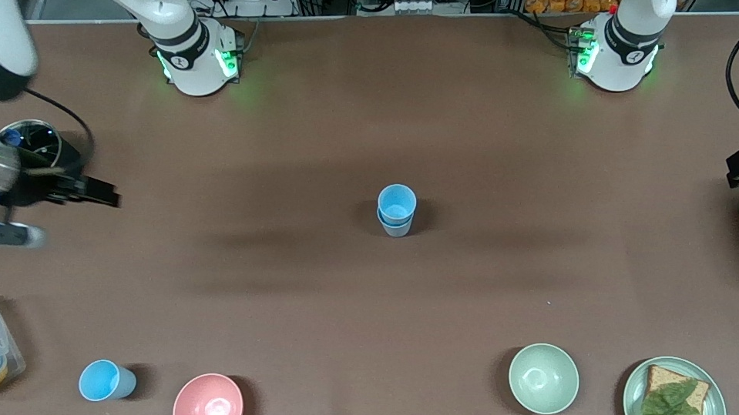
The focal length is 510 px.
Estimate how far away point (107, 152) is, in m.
1.225
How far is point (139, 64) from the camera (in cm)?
131.3
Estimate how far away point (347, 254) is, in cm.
112.5
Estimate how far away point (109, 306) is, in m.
1.099
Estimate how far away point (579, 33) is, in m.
1.267
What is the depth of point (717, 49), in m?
1.303
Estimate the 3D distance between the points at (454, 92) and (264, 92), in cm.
47.6
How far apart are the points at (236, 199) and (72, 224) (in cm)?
37.7
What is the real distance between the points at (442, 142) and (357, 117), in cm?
21.9
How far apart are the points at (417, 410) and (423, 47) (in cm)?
89.1
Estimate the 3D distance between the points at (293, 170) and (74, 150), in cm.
53.6
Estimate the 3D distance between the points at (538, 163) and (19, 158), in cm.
97.6
